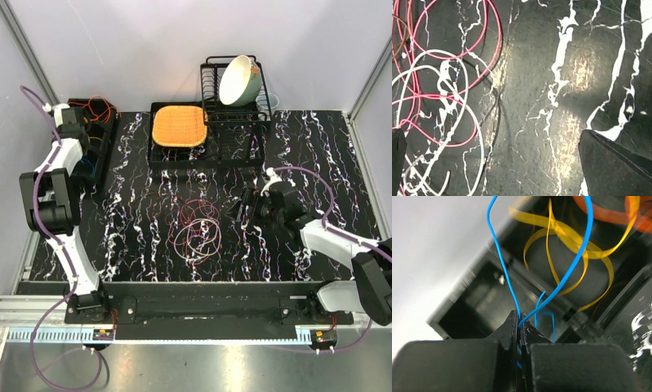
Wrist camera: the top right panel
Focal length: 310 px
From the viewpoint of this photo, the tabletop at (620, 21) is 17.6 cm away.
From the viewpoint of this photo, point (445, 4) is 24.5 cm away.
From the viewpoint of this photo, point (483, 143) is 23.8 cm away.
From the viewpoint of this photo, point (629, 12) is 17.3 cm away.
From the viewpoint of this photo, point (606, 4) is 17.9 cm away.
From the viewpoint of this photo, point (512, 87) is 21.9 cm away.
